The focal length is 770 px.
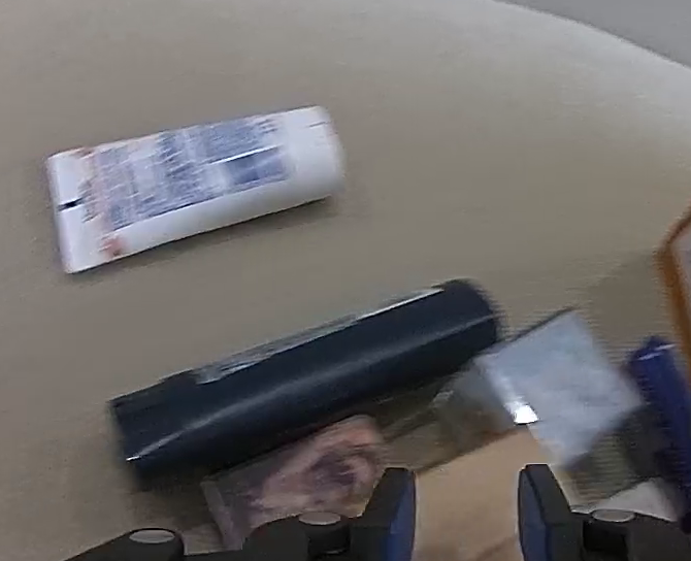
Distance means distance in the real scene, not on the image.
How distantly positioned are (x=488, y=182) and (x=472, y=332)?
0.383ft

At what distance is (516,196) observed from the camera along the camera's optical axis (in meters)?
0.349

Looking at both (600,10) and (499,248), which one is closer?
(499,248)

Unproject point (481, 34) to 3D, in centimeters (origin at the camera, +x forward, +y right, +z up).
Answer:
(41.1, 7.1, 13.6)

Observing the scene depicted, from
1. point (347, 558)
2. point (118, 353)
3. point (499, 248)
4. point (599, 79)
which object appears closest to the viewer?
point (347, 558)

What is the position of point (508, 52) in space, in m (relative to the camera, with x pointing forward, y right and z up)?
(0.407, 0.086, 0.125)

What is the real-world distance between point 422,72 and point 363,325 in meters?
0.178

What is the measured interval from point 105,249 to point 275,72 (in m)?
0.129

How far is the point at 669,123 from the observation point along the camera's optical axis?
1.342 ft

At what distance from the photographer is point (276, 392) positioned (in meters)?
0.229

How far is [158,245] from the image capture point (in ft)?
0.970

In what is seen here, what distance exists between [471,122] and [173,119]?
0.462ft

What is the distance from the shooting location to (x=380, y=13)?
399mm

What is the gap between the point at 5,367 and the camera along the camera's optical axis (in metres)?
0.259

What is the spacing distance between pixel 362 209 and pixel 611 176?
5.23 inches

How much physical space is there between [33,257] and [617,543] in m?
0.246

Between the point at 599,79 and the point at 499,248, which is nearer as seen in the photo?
the point at 499,248

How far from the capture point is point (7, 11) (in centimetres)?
34.5

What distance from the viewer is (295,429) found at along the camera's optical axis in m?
0.232

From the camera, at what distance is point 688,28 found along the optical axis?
46.3 centimetres

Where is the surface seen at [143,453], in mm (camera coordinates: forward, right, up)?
(218, -60, -49)

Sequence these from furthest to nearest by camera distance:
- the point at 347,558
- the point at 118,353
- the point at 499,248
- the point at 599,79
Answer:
the point at 599,79 → the point at 499,248 → the point at 118,353 → the point at 347,558
